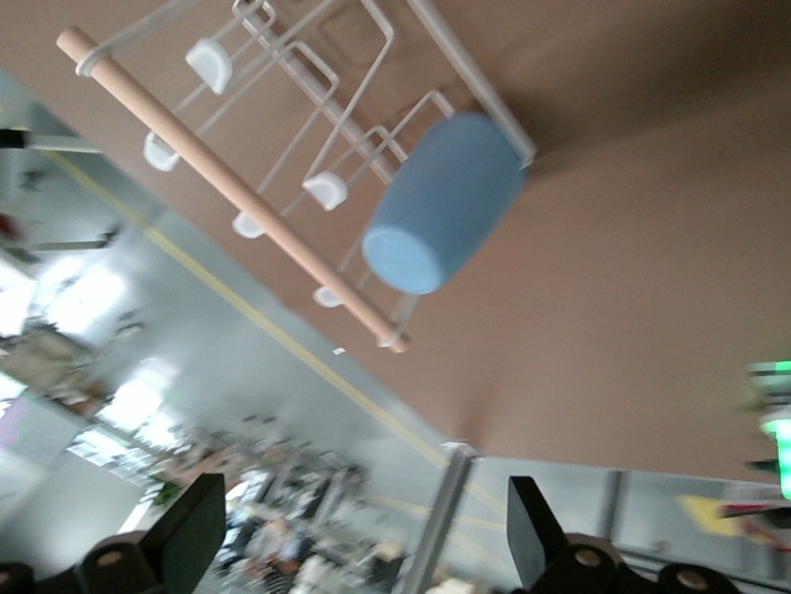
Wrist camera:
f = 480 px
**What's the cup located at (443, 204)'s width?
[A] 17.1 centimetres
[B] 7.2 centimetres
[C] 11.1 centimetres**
[B]

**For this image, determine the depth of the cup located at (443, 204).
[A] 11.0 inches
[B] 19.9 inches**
[A]

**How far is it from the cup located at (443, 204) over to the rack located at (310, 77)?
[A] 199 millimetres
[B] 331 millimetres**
[A]

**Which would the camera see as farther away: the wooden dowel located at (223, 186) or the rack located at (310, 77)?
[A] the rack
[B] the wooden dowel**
[A]

